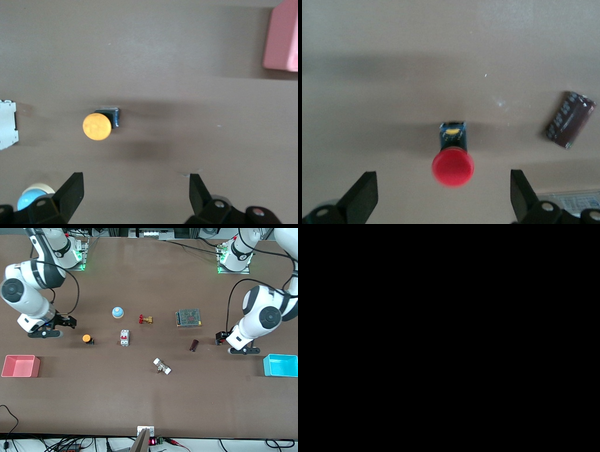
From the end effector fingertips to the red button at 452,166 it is 4 cm.
